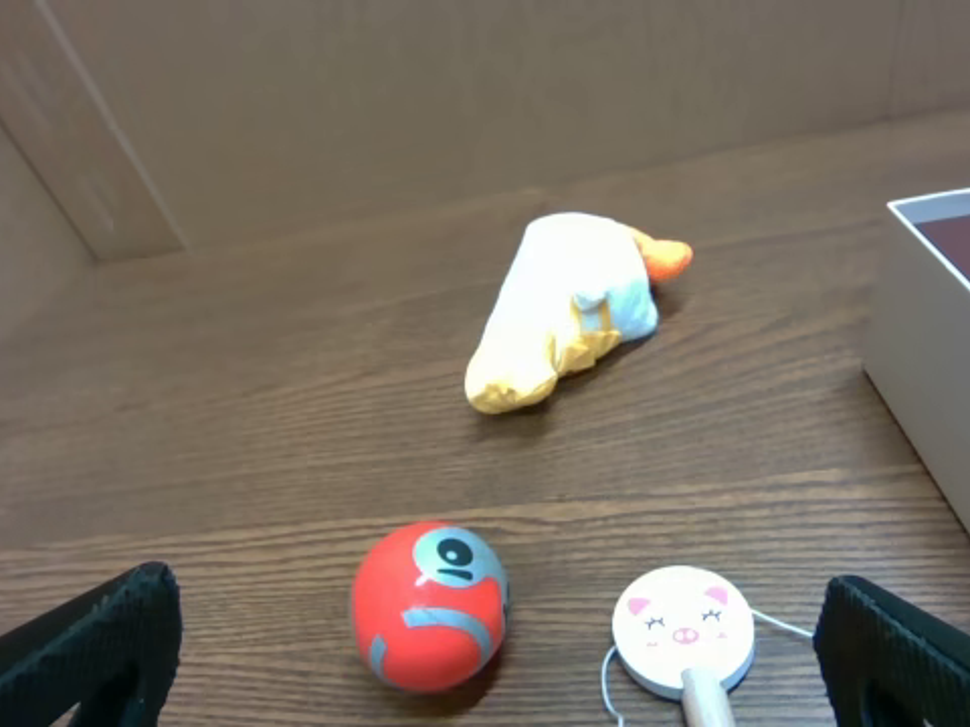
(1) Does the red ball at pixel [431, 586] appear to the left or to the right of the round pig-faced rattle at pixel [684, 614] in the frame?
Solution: Left.
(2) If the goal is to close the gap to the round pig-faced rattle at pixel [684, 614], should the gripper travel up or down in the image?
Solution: Down.
